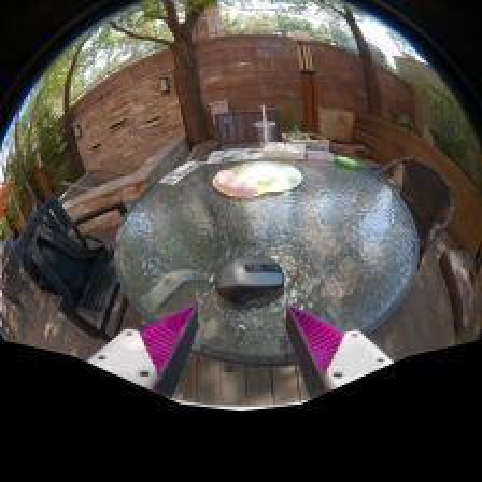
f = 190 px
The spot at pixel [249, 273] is 2.8 centimetres above the work surface.
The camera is 22.3 centimetres above the work surface.
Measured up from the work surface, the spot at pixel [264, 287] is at 1.7 centimetres.
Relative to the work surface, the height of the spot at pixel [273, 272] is 1.9 centimetres.
